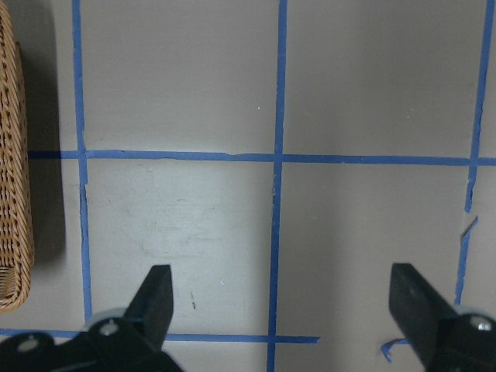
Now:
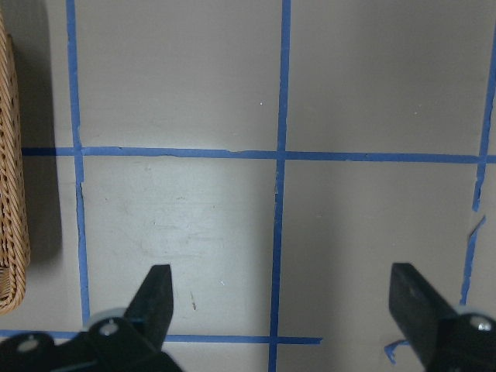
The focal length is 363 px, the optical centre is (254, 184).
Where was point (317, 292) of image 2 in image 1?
[314, 292]
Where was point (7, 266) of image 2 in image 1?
[12, 266]
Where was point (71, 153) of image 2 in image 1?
[76, 156]
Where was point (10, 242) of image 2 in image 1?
[16, 242]
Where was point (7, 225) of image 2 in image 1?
[13, 226]
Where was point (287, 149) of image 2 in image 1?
[284, 152]
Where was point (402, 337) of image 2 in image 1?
[400, 337]
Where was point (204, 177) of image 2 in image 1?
[204, 180]
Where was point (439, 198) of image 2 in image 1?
[432, 200]
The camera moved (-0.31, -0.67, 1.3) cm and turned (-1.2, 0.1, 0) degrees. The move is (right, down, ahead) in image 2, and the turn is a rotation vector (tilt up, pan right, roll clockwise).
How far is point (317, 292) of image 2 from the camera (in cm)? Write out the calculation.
Same point in image 1: (314, 292)
Lens distortion: small
With the camera's turn undone = (314, 292) rotated by (1.2, -0.1, 0) degrees = (313, 284)
Parallax in y = 284 - 292 = -8 px, too small to triangulate
Depth by eye ≈ 45.1 cm
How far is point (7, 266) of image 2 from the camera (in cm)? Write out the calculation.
Same point in image 1: (12, 266)
Lens distortion: small
With the camera's turn undone = (12, 266) rotated by (1.2, -0.1, 0) degrees = (12, 258)
Parallax in y = 258 - 266 = -8 px, too small to triangulate
Depth by eye ≈ 40.8 cm
